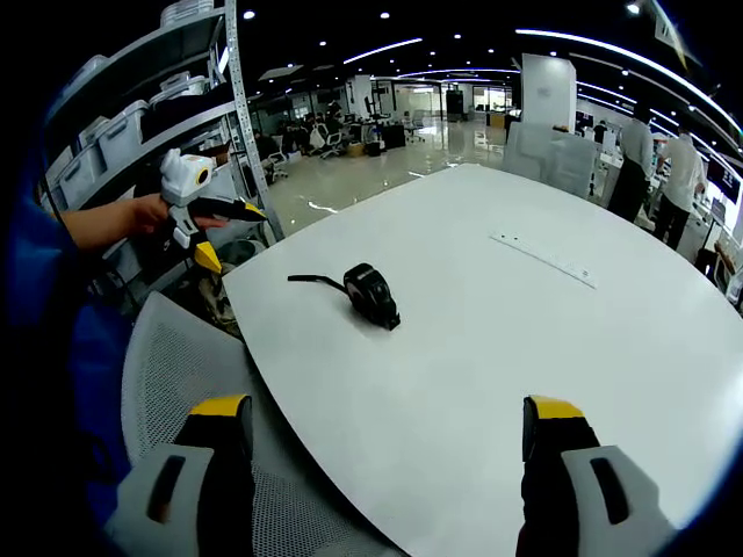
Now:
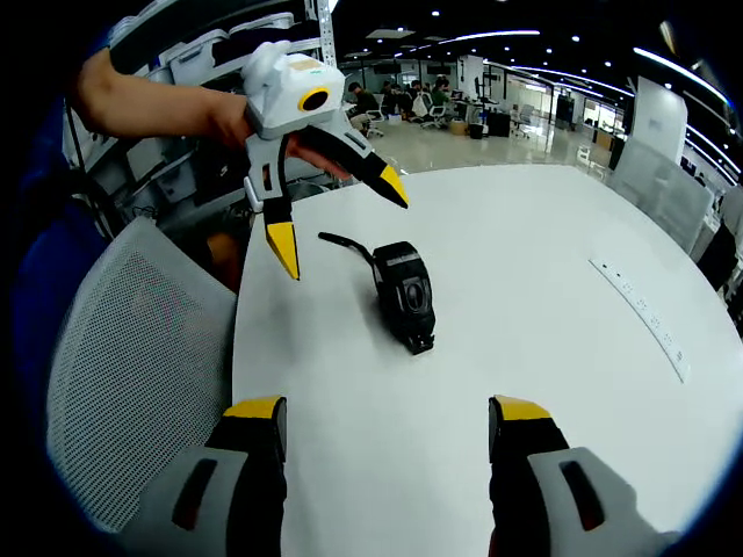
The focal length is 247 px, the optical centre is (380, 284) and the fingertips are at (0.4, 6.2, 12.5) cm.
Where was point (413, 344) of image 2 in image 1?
[387, 324]
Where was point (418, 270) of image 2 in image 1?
[377, 277]
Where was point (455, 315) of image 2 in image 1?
[413, 302]
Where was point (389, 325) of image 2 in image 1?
[368, 318]
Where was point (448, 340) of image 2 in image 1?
[411, 316]
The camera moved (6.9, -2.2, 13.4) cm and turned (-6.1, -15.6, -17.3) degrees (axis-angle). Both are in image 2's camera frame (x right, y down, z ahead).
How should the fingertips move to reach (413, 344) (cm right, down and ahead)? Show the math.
In image 1: (387, 324)
Lens distortion: small
Corrected for the turn = (387, 324) rotated by (6.1, 15.6, 17.3) degrees = (446, 309)
Parallax in y = 309 - 344 = -35 px
Pixels from centre = 309 - 284 = 25 px
Depth = (focal length * move down - pixels from centre * move ahead) / parallax = (247 * (-2.2) - 25 * 13.4) / (-35) = (-543.4 - 335) / (-35) = -878.4 / (-35) = 25.1 cm
Right of the camera = (x - centre x) * depth / focal length = (413 - 380) * 25.1 / 247 = 3.4 cm
Down from the camera = (y - centre y) * depth / focal length = (344 - 284) * 25.1 / 247 = 6.1 cm
Offset = (right, down, depth) - fingertips = (3.4, 6.1, 25.1) - (0.4, 6.2, 12.5) = (3.0, -0.1, 12.6) cm
Is that point where the fingertips would close? no
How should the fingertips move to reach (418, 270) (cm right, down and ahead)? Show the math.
In image 1: (377, 277)
Lens distortion: small
Corrected for the turn = (377, 277) rotated by (6.1, 15.6, 17.3) degrees = (451, 260)
Parallax in x = 451 - 418 = 33 px
Pixels from centre = 451 - 380 = 71 px
Depth = (focal length * move right - pixels from centre * move ahead) / parallax = (247 * 6.9 - 71 * 13.4) / 33 = (1704.3 - 951.4) / 33 = 752.9 / 33 = 22.8 cm
Right of the camera = (x - centre x) * depth / focal length = (418 - 380) * 22.8 / 247 = 3.5 cm
Down from the camera = (y - centre y) * depth / focal length = (270 - 284) * 22.8 / 247 = -1.3 cm
Offset = (right, down, depth) - fingertips = (3.5, -1.3, 22.8) - (0.4, 6.2, 12.5) = (3.1, -7.5, 10.3) cm
Is that point where the fingertips would close? no
